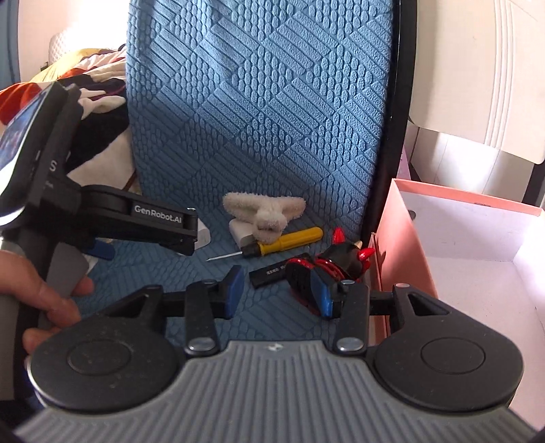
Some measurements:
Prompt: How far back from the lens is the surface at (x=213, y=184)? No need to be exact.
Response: Close to 36cm.

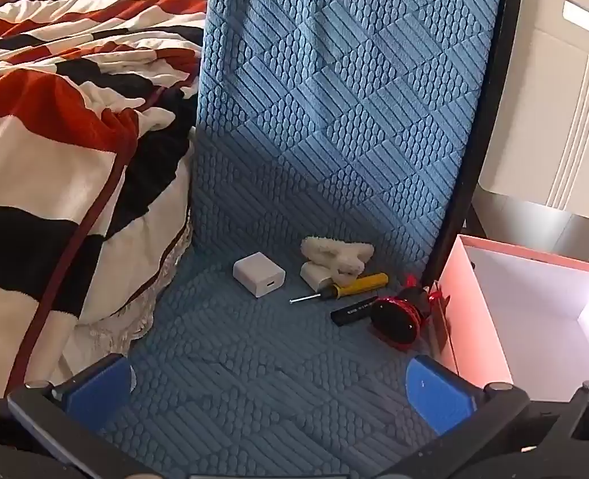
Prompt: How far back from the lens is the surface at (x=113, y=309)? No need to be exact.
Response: Close to 37cm.

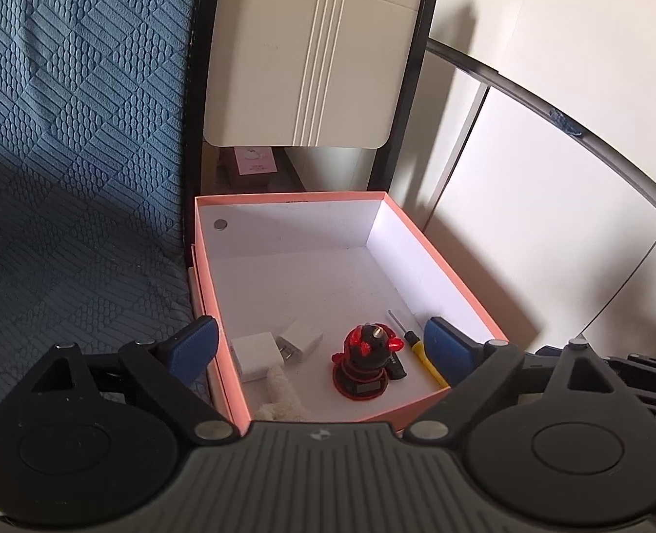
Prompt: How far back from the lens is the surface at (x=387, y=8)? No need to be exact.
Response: Close to 42cm.

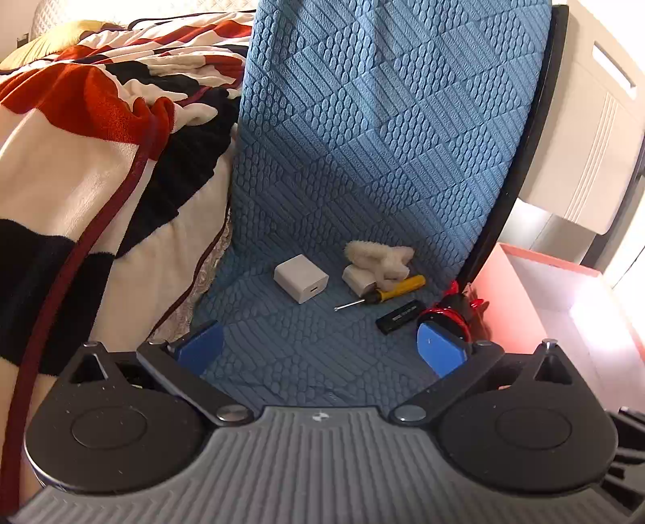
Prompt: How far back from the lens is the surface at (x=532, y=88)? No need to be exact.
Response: Close to 27cm.

